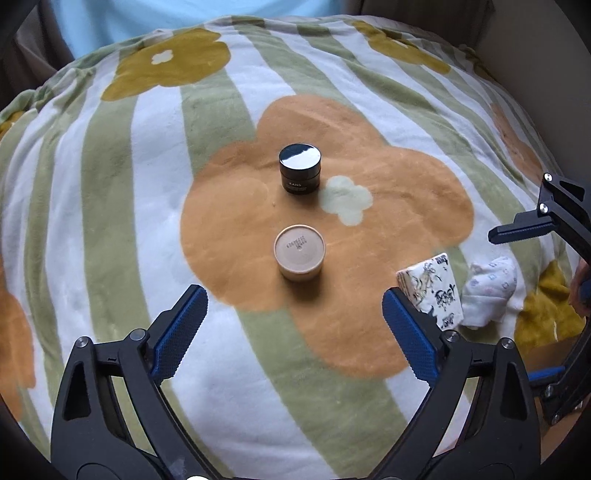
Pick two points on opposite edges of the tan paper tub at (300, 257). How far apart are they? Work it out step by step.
Real size: about 3.4 cm
Edge pixels: (276, 262), (325, 243)
Size in pixels = sqrt((325 - 276)^2 + (262 - 243)^2) = 53 px
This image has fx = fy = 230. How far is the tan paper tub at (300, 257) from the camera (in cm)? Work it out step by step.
Depth = focal length * real size / size in pixels = 230 * 3.4 / 53 = 14.8 cm
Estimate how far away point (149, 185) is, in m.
0.18
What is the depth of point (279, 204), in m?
0.19
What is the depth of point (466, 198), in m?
0.20
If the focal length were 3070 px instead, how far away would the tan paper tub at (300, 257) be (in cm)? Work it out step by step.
Depth = focal length * real size / size in pixels = 3070 * 3.4 / 53 = 196.9 cm
